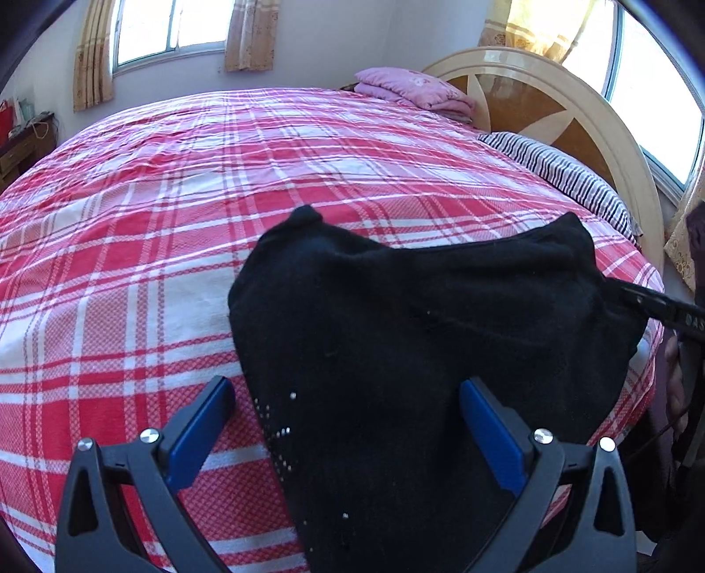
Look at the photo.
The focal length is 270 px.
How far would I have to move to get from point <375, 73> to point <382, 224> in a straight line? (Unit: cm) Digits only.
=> 142.6
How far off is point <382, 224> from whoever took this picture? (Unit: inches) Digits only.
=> 8.0
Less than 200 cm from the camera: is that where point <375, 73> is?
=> yes
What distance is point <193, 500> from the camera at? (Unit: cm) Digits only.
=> 7.3
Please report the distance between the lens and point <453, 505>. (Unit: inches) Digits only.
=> 3.1
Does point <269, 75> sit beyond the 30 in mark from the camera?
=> yes
